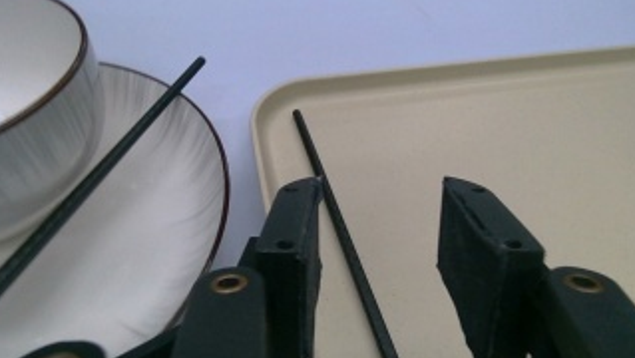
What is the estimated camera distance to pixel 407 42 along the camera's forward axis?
0.964ft

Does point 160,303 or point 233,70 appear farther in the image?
point 233,70

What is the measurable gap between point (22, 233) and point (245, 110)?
11.9cm

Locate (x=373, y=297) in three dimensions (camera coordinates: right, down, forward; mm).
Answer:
(22, 46, 167)

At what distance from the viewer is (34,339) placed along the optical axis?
0.152 m

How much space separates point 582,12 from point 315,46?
21.8 centimetres

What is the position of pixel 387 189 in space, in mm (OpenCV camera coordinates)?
(33, 5, 205)

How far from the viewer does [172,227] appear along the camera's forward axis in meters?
0.180

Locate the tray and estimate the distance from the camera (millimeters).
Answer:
(397, 233), 189 millimeters

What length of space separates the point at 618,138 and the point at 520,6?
14.9 centimetres

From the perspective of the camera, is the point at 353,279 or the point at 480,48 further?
the point at 480,48

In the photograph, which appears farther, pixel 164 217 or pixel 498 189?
pixel 498 189

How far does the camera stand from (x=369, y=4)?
0.326 metres

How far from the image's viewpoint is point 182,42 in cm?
28.4

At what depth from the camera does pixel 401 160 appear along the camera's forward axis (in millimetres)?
219

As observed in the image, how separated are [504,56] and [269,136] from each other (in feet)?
0.570

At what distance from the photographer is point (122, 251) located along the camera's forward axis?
6.90 inches

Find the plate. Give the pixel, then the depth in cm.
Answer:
(150, 211), 18.8 cm

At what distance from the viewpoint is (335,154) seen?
220 millimetres
